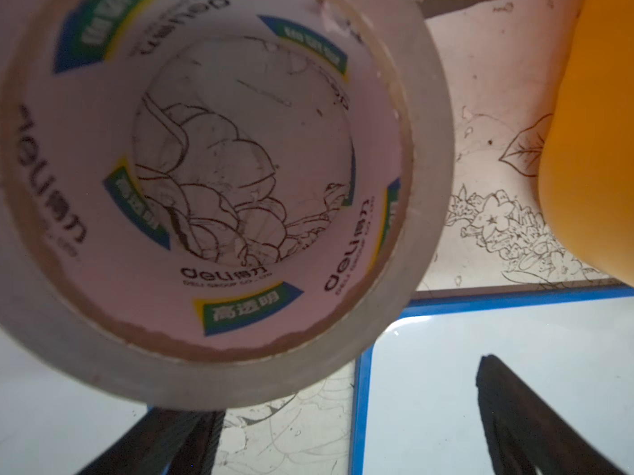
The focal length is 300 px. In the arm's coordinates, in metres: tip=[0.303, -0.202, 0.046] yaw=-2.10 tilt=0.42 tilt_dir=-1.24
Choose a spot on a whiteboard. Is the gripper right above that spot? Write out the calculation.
Whiteboard: at (619, 359)
Where the gripper would land: (333, 315)
Offset right in the image ≈ 0.174 m
Offset up in the image ≈ -0.052 m
Image right, in the arm's axes = (cos(yaw), sin(yaw)) = (cos(-2.10), sin(-2.10)) = (-0.505, -0.863)
Image up, in the arm's axes = (-sin(yaw), cos(yaw)) = (0.863, -0.505)
Move = offset right * image right + offset up * image up = 0.174 * (-0.505, -0.863) + (-0.052) * (0.863, -0.505) = (-0.133, -0.124) m
Target = tip + move = (0.303, -0.202) + (-0.133, -0.124) = (0.170, -0.326) m
Distance to move = sqrt((-0.133)^2 + (-0.124)^2) = 0.182 m
Lined up (within 0.02 m)? 0.182 >= 0.02, so no
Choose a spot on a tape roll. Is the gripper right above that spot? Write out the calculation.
Tape roll: at (197, 135)
Where the gripper would land: (333, 315)
Offset right in the image ≈ -0.046 m
Offset up in the image ≈ 0.069 m
Image right, in the arm's axes = (cos(yaw), sin(yaw)) = (cos(-2.10), sin(-2.10)) = (-0.505, -0.863)
Image up, in the arm's axes = (-sin(yaw), cos(yaw)) = (0.863, -0.505)
Move = offset right * image right + offset up * image up = -0.046 * (-0.505, -0.863) + 0.069 * (0.863, -0.505) = (0.083, 0.005) m
Target = tip + move = (0.303, -0.202) + (0.083, 0.005) = (0.386, -0.197) m
Distance to move = sqrt(0.083^2 + 0.005^2) = 0.083 m
Lined up (within 0.02 m)? 0.083 >= 0.02, so no
